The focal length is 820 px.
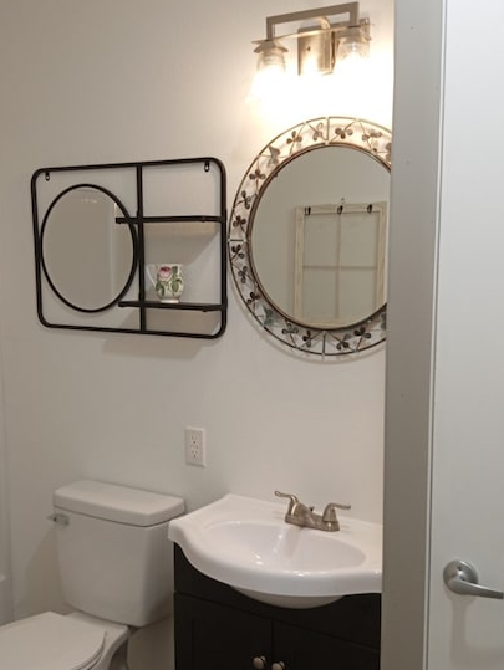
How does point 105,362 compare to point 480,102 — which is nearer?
point 480,102

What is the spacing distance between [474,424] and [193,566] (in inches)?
38.9

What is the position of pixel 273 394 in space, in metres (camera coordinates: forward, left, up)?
(2.43, -0.06, -0.18)

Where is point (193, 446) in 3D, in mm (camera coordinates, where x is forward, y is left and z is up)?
(2612, 188, -360)

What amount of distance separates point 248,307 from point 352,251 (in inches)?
14.6

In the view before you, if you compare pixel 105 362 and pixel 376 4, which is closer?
pixel 376 4

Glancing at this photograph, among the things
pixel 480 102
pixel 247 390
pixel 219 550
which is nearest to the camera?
pixel 480 102

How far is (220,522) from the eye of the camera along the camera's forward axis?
7.54 feet

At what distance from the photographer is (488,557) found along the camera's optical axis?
1587mm

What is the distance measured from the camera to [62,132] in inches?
110

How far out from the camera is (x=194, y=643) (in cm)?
228

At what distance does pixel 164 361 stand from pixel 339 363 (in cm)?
63

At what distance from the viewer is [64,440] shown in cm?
292

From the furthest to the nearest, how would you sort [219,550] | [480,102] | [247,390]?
1. [247,390]
2. [219,550]
3. [480,102]

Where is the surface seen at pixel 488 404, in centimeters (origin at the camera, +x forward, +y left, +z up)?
(156, -44, -13)

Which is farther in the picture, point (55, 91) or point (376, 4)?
point (55, 91)

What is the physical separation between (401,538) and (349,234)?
91 cm

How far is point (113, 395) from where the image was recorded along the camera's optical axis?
2.78m

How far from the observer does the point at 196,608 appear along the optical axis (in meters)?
2.28

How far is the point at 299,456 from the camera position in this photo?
7.89 ft

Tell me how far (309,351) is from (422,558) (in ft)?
2.73

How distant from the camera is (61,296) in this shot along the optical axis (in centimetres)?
282

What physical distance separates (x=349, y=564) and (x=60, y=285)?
1.39 metres
